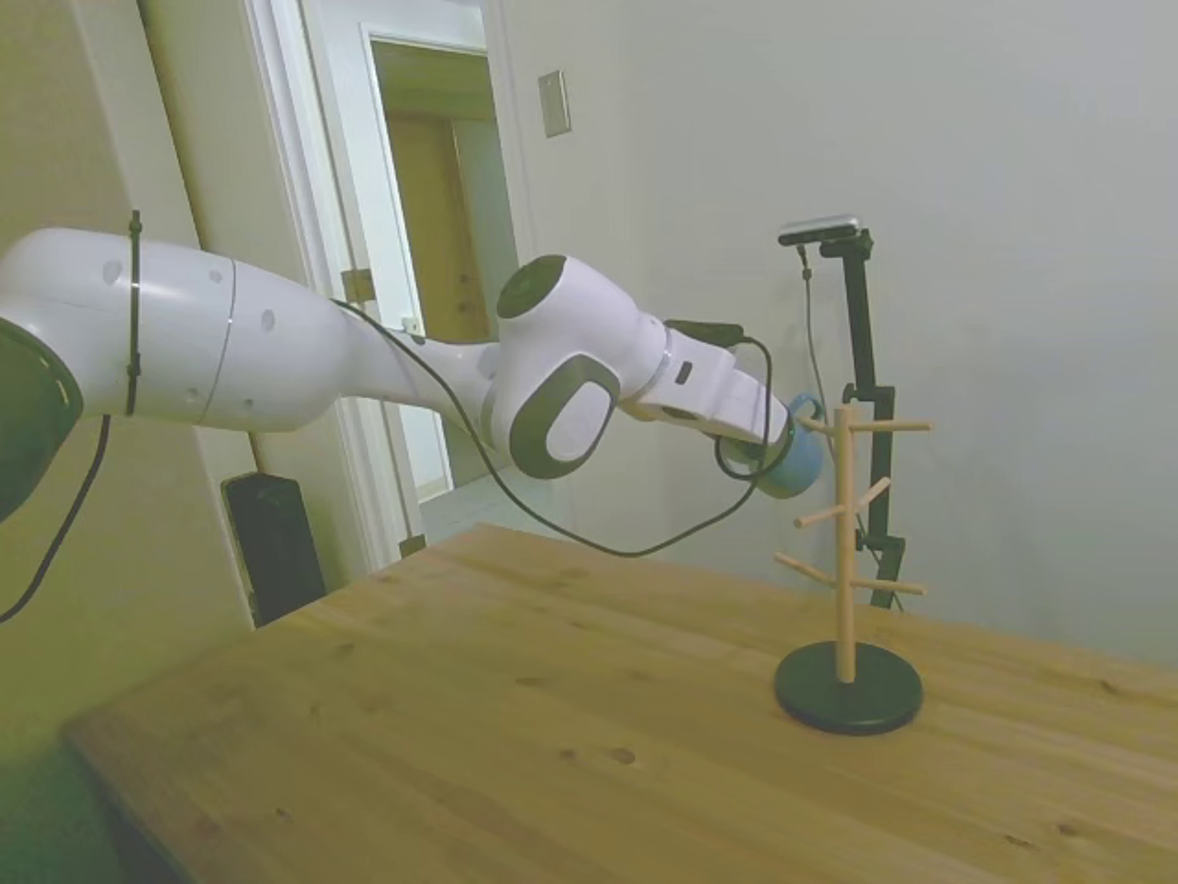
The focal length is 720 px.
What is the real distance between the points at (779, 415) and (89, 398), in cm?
51.1
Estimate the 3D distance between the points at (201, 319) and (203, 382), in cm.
3.6
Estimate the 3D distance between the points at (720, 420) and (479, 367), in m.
0.22
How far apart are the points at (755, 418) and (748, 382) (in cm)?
3.3
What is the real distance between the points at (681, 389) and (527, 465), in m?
0.15
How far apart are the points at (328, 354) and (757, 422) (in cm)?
36.0
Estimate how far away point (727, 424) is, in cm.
62.2
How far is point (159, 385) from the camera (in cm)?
41.2
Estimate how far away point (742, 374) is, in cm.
62.4
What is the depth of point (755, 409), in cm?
62.9
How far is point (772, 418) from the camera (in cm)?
64.1
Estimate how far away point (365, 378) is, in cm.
58.6
